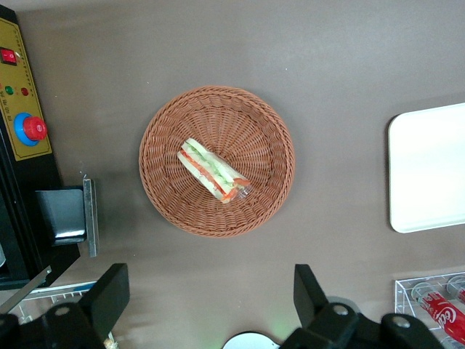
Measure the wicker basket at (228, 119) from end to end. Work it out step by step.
Physical span ≈ 29.1 cm
Edges: (139, 161), (294, 161)
Span in the image = 294 − 139 = 155 px
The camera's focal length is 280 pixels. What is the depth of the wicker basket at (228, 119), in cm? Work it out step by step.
Depth = focal length × physical span ÷ span in the image = 280 × 29.1 ÷ 155 = 52.6 cm
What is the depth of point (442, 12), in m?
0.517
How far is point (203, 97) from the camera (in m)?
0.508
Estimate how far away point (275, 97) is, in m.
0.552
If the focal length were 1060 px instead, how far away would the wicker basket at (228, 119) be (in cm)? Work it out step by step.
Depth = focal length × physical span ÷ span in the image = 1060 × 29.1 ÷ 155 = 199.0 cm
